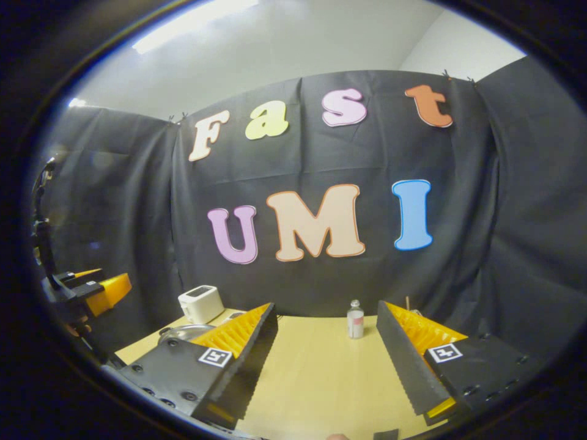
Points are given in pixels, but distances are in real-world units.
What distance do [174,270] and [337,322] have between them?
0.954 metres

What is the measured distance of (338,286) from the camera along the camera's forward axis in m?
0.704

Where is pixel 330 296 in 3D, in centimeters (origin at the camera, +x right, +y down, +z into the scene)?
(13.9, 34.4, 71.6)

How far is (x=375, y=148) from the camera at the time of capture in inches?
25.32

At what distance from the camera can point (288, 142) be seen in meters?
0.754

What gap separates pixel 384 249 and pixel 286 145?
604 millimetres

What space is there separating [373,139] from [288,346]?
2.948 ft

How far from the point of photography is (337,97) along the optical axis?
0.669 metres

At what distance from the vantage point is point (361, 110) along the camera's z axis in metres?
0.651

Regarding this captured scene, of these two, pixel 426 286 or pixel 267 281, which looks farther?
pixel 267 281

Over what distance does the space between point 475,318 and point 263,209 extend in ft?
3.777

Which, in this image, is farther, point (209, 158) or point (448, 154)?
point (209, 158)

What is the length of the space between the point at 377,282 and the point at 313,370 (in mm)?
437

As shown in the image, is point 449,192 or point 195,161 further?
point 195,161

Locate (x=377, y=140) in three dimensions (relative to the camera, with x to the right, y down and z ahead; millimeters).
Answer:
(306, -346, 637)

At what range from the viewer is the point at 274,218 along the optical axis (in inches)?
30.55

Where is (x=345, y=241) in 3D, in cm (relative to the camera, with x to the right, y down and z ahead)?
(18.6, 8.7, 68.7)

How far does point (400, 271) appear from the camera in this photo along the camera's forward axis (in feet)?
2.075

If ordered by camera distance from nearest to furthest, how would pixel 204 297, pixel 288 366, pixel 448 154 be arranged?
1. pixel 288 366
2. pixel 448 154
3. pixel 204 297

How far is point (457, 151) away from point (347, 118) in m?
0.479

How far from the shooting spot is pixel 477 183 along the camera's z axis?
1.597ft

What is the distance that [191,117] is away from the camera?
2.940 ft

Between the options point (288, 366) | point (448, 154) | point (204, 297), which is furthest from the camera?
point (204, 297)
